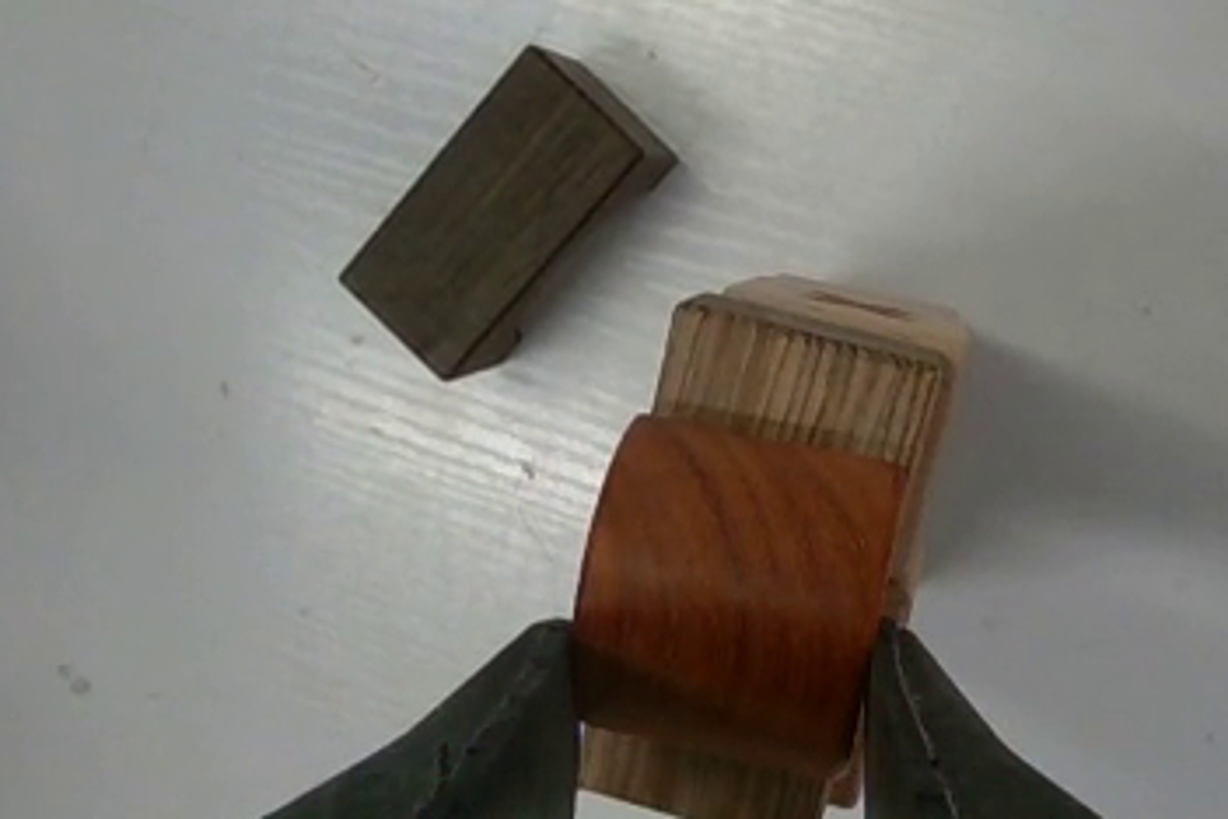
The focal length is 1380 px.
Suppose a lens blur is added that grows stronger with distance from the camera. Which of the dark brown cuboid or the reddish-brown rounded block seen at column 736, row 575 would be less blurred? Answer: the reddish-brown rounded block
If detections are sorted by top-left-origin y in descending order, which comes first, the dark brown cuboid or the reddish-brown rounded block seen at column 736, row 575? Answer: the reddish-brown rounded block
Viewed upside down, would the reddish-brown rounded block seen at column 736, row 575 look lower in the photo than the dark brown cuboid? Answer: no
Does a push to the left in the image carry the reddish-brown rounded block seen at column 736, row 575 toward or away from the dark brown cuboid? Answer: toward
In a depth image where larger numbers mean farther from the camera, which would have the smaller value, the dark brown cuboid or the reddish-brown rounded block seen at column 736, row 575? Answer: the reddish-brown rounded block
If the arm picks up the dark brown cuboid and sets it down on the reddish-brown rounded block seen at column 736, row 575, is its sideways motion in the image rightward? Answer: yes
